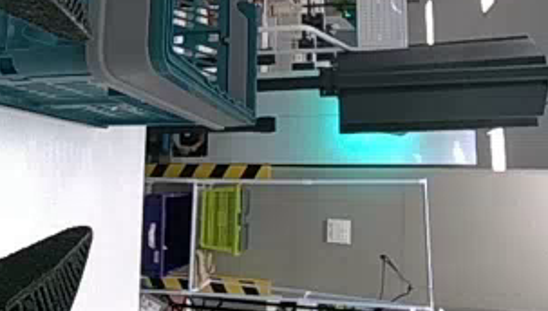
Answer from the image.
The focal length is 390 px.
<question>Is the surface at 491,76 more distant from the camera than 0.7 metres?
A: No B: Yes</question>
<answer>B</answer>
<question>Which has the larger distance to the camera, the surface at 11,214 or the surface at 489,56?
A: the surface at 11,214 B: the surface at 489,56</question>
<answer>B</answer>
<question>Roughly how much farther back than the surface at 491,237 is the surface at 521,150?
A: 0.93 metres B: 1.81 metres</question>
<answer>A</answer>
